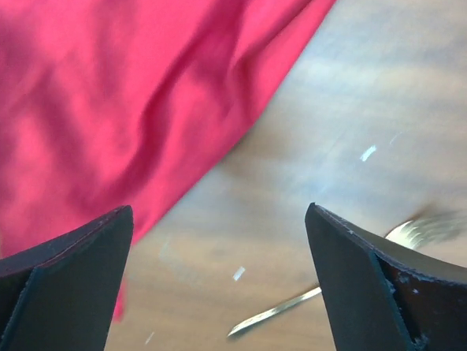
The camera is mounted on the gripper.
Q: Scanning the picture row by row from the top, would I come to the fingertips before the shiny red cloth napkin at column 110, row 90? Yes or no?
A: no
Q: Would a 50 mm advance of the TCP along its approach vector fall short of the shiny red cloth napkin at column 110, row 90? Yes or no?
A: yes
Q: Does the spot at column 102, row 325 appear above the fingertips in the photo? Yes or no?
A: no
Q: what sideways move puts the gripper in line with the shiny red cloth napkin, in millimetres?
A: left: 79 mm
